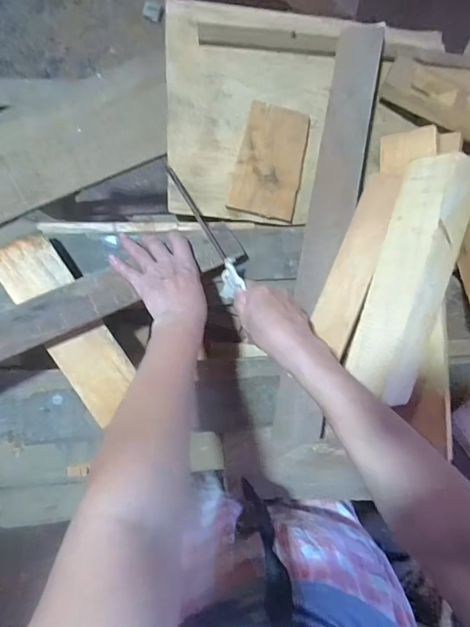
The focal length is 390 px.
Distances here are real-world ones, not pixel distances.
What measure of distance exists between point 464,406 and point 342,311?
21.9 centimetres

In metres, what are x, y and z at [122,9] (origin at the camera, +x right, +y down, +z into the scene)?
(-0.337, -0.906, 1.175)

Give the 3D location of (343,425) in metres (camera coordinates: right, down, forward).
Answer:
(0.092, 0.095, 0.335)

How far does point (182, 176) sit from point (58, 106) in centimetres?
18.4

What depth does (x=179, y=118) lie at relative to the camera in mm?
539

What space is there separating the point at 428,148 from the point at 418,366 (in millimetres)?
269

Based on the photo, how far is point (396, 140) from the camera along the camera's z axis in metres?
0.509

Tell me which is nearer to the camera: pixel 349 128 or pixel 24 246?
pixel 24 246

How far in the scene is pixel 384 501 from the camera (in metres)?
0.311

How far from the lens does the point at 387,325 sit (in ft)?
1.447

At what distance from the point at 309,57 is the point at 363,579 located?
0.637m

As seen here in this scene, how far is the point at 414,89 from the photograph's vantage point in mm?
560

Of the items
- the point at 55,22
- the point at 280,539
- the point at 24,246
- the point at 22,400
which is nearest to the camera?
the point at 280,539

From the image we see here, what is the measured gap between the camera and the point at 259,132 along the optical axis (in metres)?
0.541

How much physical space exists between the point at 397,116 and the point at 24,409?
2.135 feet

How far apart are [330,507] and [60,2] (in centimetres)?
147.5

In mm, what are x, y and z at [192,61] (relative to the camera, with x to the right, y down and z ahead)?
(-59, -347, 543)

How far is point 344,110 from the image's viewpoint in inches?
20.36

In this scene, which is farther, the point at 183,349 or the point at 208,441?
the point at 208,441

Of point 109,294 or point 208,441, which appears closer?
point 109,294

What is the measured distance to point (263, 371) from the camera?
0.523 metres

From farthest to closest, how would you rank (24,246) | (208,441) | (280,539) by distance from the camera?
(208,441) → (24,246) → (280,539)

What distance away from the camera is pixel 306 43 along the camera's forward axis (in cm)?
54.6
